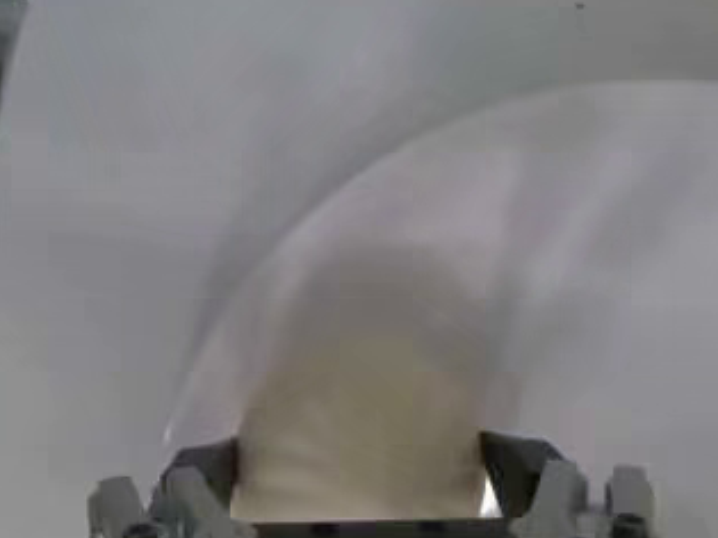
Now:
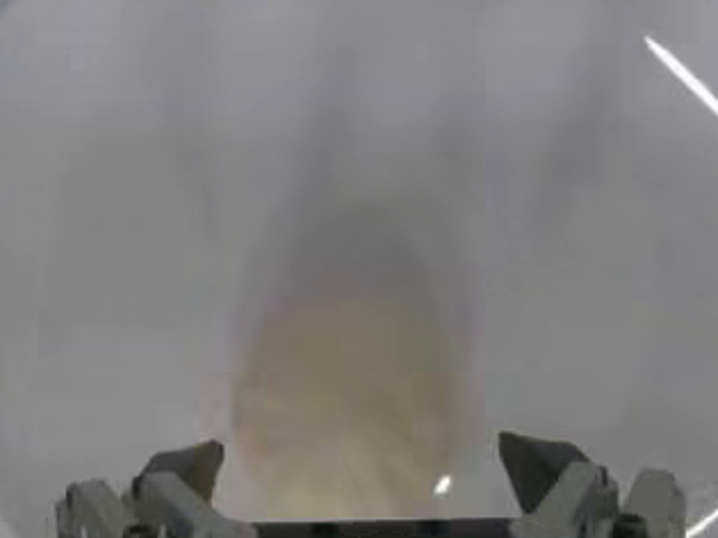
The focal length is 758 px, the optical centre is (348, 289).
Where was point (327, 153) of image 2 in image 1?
[578, 448]
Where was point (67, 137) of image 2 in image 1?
[295, 404]
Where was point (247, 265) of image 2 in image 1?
out of view
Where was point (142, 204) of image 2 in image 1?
[365, 482]
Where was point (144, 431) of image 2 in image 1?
out of view
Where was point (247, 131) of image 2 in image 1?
[490, 412]
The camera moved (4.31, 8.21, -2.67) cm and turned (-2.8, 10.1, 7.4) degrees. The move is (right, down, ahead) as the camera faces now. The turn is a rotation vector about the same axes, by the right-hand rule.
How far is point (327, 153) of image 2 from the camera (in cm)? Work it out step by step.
In image 1: (578, 448)
Lens distortion: small
Without the rotation = (578, 448) rotated by (2.8, -10.1, -7.4) degrees = (452, 383)
Shift in y = 383 - 153 = 230 px
Pixels from centre = 383 - 289 = 94 px
Depth = (focal length * move down - pixels from centre * move ahead) / shift = (758 * 8.21 - 94 * (-2.67)) / 230 = (6223.18 - (-250.98)) / 230 = 6474.16 / 230 = 28.1 cm
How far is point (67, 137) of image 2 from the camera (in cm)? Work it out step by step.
In image 1: (295, 404)
Lens distortion: small
Without the rotation = (295, 404) rotated by (2.8, -10.1, -7.4) degrees = (172, 384)
Shift in y = 384 - 137 = 247 px
Pixels from centre = 384 - 289 = 95 px
Depth = (focal length * move down - pixels from centre * move ahead) / shift = (758 * 8.21 - 95 * (-2.67)) / 247 = (6223.18 - (-253.65)) / 247 = 6476.83 / 247 = 26.2 cm
